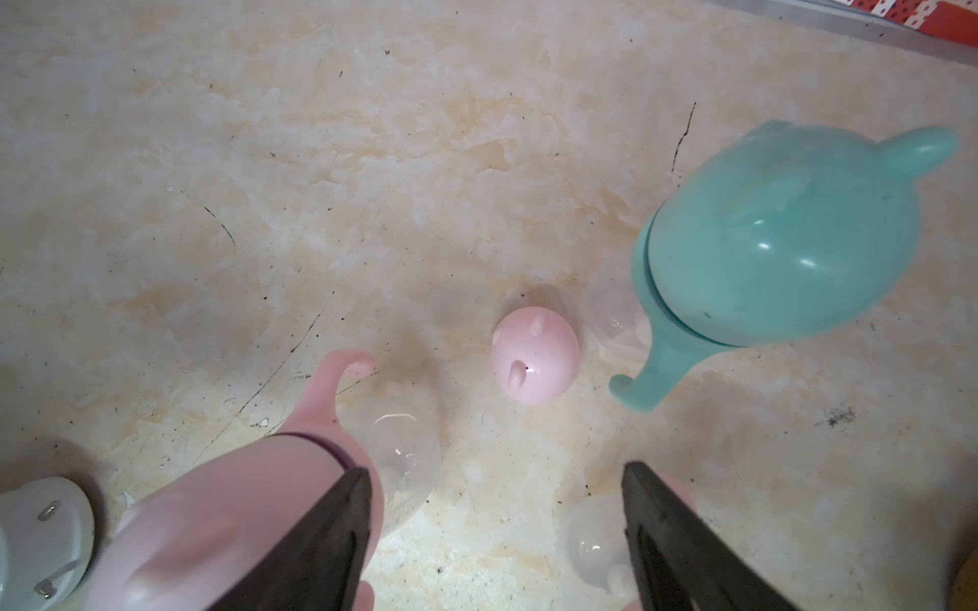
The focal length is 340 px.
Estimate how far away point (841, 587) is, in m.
0.234
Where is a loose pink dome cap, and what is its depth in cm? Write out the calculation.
Position in the image: (534, 354)
Endpoints: (492, 365), (578, 343)
Size in the image = √((578 − 492)² + (365 − 343)²) = 89 px
True size ≈ 6.2 cm
Distance = focal length × true size ÷ size in the image = 340 × 6.2 ÷ 89 = 23.7 cm
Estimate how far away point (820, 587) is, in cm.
23.4
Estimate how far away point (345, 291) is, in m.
0.292
